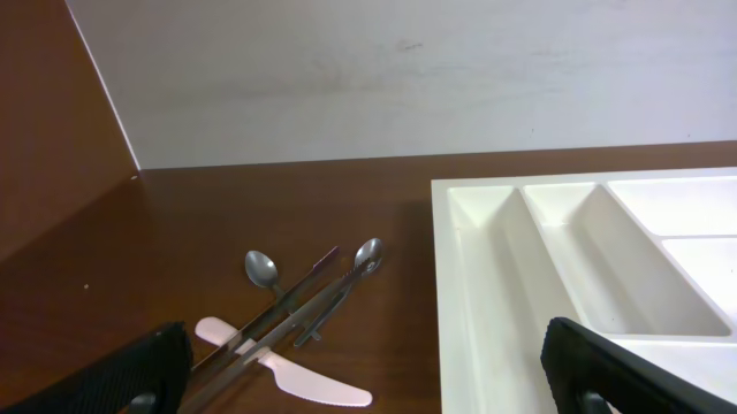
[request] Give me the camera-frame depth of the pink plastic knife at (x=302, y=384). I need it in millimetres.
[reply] 270 millimetres
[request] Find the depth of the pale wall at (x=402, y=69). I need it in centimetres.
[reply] 54.2 centimetres
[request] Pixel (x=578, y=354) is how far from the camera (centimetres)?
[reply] 8.0 centimetres
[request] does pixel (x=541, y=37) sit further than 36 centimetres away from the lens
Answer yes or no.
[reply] yes
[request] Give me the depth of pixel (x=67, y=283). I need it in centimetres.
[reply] 40.9 centimetres
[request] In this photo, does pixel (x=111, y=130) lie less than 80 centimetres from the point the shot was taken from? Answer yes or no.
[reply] yes
